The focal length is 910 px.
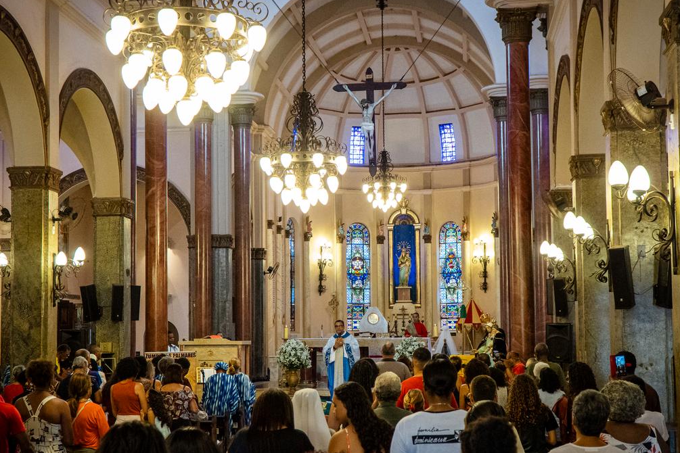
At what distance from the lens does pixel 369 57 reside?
101 feet

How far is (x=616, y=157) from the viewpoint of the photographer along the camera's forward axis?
9.79 metres

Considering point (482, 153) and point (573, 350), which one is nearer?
point (573, 350)

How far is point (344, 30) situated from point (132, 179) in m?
11.8

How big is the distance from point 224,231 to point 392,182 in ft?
17.8

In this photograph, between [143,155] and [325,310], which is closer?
[143,155]

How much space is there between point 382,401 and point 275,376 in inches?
747

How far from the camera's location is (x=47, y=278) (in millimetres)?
12793

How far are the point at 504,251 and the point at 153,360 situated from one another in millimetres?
7022

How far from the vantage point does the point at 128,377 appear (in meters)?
7.77

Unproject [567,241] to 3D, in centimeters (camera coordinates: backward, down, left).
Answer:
(-1522, 26, -381)

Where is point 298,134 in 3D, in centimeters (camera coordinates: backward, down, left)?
(-1422, -143, 66)

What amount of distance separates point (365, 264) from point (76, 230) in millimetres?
11367

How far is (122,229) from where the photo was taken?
15.8 meters

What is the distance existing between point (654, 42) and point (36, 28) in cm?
839

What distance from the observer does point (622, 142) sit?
9.80 meters

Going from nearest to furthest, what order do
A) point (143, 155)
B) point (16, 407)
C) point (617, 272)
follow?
point (16, 407) < point (617, 272) < point (143, 155)

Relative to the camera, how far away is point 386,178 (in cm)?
2498

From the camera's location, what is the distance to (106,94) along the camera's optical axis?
1552 cm

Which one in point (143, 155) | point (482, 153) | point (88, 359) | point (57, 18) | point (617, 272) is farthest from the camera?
point (482, 153)

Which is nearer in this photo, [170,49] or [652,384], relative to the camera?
[170,49]

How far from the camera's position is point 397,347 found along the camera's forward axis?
14.9 metres

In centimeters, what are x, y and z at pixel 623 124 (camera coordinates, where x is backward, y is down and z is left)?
(-975, -110, -304)
